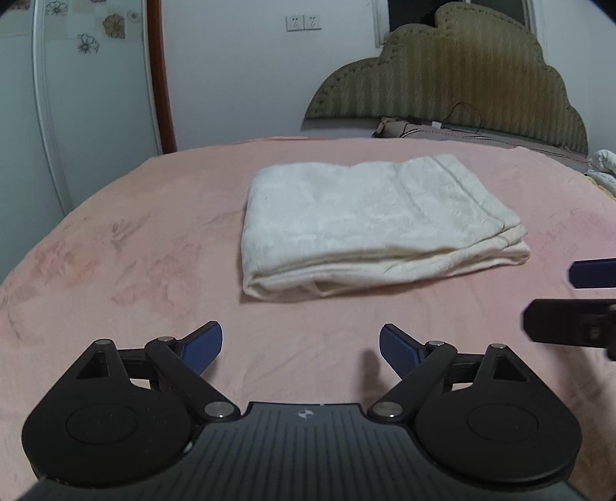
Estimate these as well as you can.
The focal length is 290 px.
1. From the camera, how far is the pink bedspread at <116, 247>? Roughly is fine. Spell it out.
twelve inches
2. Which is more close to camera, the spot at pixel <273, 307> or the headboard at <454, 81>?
the spot at pixel <273, 307>
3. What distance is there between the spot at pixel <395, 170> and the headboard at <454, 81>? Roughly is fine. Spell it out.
fifty-seven inches
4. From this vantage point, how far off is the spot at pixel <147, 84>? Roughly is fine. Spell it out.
forty-five inches
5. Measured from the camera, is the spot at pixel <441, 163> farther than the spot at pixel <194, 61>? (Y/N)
N
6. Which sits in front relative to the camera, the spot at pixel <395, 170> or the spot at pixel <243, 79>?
the spot at pixel <395, 170>
